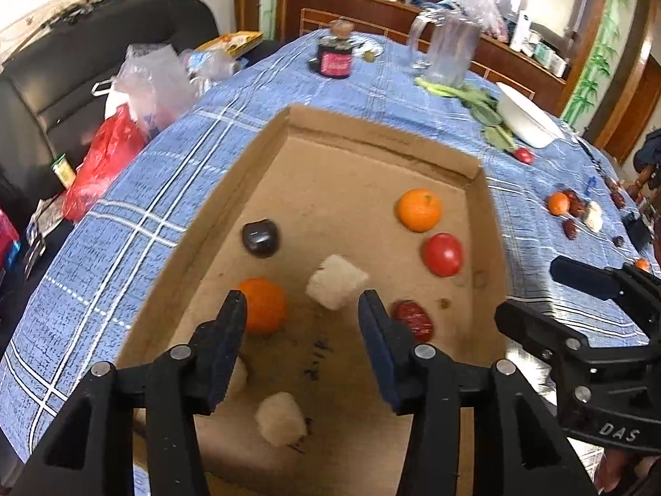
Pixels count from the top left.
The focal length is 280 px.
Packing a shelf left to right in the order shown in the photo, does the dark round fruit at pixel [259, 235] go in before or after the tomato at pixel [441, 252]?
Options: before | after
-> before
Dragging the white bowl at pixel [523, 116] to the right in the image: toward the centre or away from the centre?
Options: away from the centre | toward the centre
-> away from the centre
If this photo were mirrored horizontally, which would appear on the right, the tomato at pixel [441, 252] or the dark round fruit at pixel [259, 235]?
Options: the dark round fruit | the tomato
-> the dark round fruit
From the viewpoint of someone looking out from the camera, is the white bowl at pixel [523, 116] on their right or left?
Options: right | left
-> right
